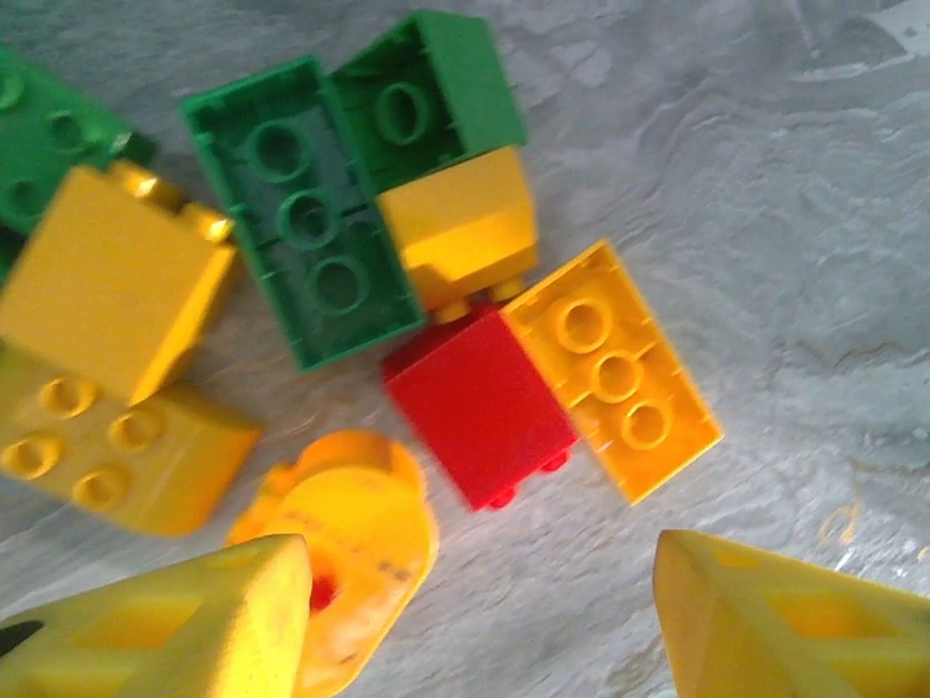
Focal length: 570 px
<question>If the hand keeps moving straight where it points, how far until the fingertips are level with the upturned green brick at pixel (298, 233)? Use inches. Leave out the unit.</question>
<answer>2.4</answer>
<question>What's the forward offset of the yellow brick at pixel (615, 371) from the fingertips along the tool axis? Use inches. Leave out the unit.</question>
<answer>2.5</answer>
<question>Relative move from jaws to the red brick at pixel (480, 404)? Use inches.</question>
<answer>0.0 right, then 0.1 up, then 1.7 forward</answer>
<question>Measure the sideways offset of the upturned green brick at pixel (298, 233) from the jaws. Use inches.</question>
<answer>1.7 left</answer>
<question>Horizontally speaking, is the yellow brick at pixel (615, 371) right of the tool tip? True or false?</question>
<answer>True</answer>
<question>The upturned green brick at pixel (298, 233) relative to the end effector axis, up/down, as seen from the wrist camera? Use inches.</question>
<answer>1.5 up</answer>
